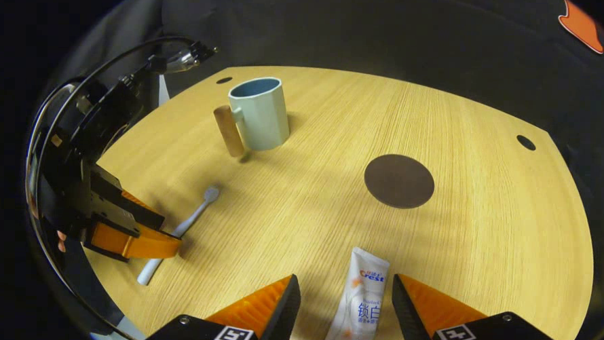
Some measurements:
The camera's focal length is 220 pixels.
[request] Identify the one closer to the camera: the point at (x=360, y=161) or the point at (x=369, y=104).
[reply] The point at (x=360, y=161)
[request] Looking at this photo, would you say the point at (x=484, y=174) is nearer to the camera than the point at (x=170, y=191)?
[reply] Yes
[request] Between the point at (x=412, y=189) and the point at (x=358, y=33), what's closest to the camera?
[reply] The point at (x=412, y=189)
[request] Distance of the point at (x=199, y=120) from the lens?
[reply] 448 millimeters
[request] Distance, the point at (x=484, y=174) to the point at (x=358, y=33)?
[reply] 450 millimeters
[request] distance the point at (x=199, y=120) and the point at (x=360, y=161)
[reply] 374 millimeters
